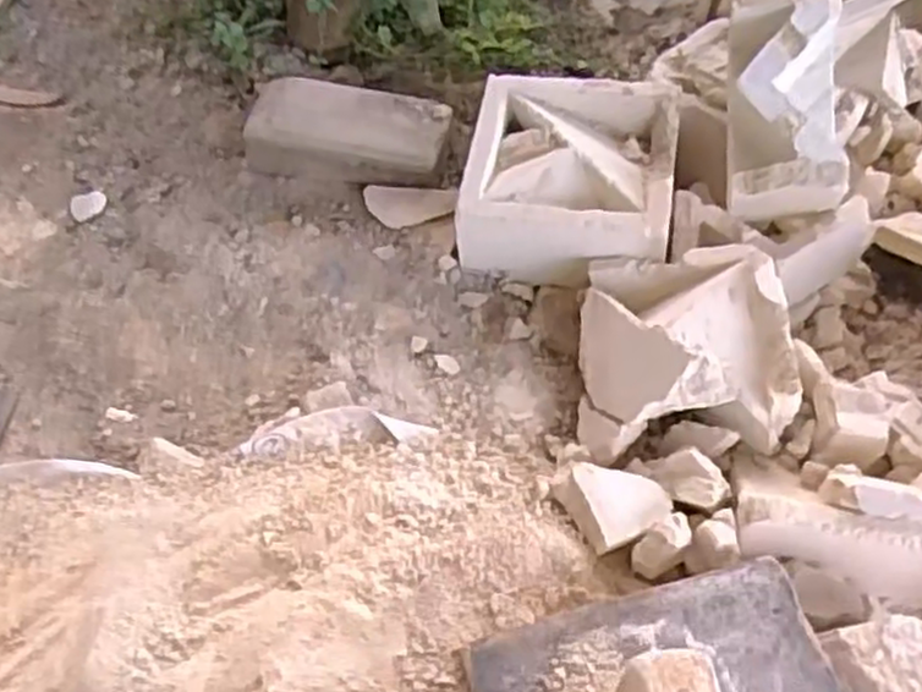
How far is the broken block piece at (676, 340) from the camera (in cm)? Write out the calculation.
Edges: (578, 353), (796, 353)
Physical size: about 19.2 cm
Size in pixels = 796 - 578 = 218 px
Focal length: about 910 px
Distance = focal length * physical size / size in pixels = 910 * 19.2 / 218 = 80.1 cm
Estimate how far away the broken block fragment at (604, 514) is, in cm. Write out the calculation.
Edges: (570, 462), (630, 542)
Physical size: about 8.0 cm
Size in pixels = sqrt((630 - 570)^2 + (542 - 462)^2) = 100 px
Distance = focal length * physical size / size in pixels = 910 * 8.0 / 100 = 72.8 cm
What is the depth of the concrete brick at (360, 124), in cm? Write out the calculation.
Edges: (246, 121), (447, 145)
Physical size: about 22.1 cm
Size in pixels = sqrt((447 - 246)^2 + (145 - 121)^2) = 202 px
Distance = focal length * physical size / size in pixels = 910 * 22.1 / 202 = 99.6 cm
